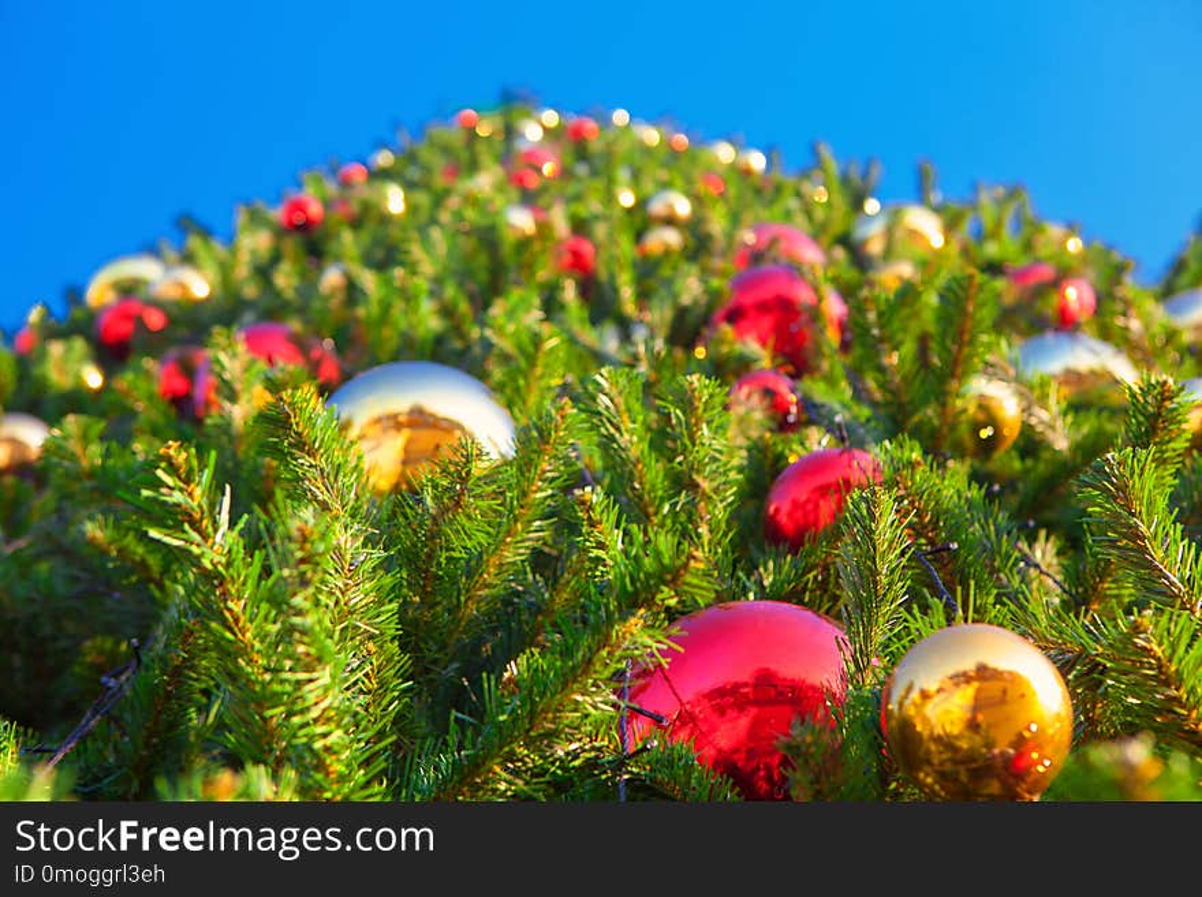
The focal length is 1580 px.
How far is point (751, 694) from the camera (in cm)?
96.6
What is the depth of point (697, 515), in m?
1.142
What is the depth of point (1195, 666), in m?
0.855
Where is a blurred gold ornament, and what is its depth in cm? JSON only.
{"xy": [977, 716], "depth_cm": 84.6}
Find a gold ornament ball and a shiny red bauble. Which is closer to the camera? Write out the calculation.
Gold ornament ball: at (418, 418), depth ≈ 130.0 cm
Shiny red bauble: at (742, 688), depth ≈ 96.7 cm
Comparison: 96.7 < 130.0
Closer to the camera: shiny red bauble
